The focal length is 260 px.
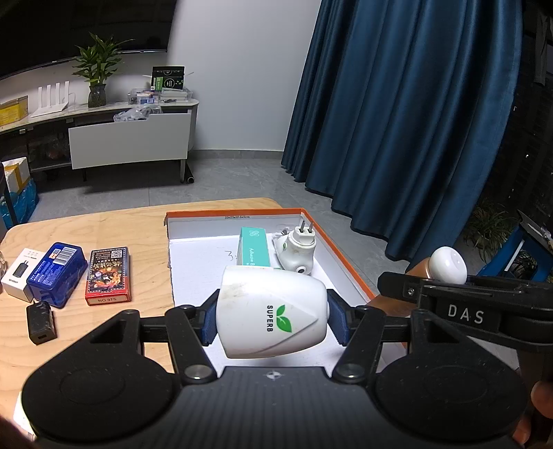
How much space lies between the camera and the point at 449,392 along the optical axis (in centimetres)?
4.3

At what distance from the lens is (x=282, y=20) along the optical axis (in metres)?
1.20

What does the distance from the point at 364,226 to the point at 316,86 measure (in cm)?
86.7

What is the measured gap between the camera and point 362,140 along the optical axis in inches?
45.22

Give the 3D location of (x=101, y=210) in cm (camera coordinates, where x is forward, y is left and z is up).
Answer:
(100.0, 80.7, 12.8)

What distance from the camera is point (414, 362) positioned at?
0.06m

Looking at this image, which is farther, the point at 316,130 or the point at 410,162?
the point at 316,130

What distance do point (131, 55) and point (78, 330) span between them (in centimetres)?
153.1

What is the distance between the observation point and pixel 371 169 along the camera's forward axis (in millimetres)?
1131

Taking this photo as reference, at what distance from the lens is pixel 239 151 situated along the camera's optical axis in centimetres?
172.8

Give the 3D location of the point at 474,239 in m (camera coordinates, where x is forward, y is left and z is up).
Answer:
(1.449, -1.442, -0.014)

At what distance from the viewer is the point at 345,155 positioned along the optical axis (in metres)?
1.35

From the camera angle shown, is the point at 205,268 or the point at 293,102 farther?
the point at 293,102

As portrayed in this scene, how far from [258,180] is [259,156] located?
0.37 m

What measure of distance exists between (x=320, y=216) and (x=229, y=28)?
1255 mm

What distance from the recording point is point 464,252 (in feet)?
4.39

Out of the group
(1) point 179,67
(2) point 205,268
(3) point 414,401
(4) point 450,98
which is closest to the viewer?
(3) point 414,401

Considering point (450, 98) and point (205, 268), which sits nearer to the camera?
point (205, 268)

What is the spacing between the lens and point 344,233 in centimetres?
123.3

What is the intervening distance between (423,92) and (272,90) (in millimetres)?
1013

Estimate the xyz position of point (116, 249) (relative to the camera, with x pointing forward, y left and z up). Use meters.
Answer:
(0.303, 0.215, -0.017)

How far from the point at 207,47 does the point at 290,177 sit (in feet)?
3.32

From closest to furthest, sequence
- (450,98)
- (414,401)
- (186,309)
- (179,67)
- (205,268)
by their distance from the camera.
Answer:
(414,401), (186,309), (205,268), (450,98), (179,67)
